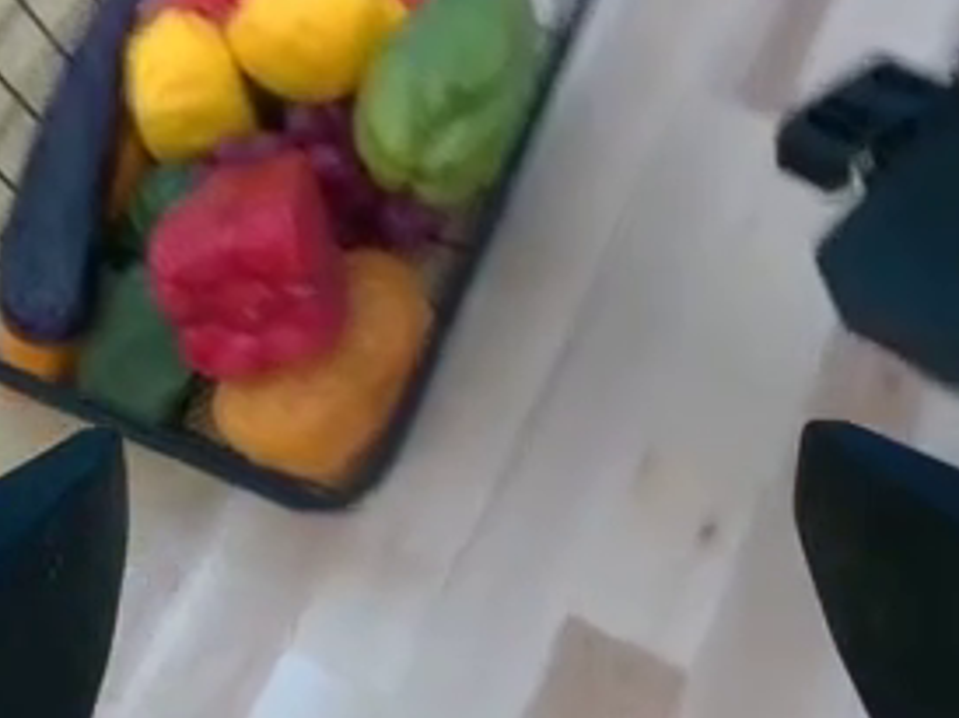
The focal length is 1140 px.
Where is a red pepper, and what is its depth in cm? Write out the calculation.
Pixel: (250, 267)
Endpoints: (216, 168), (276, 365)
Size in the image = √((276 - 216)² + (365 - 168)²) = 206 px
True size ≈ 7.1 cm
Depth = focal length × true size / size in the image = 1140 × 7.1 / 206 = 39.3 cm
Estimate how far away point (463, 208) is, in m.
0.460
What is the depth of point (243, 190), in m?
0.379
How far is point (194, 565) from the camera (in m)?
0.435
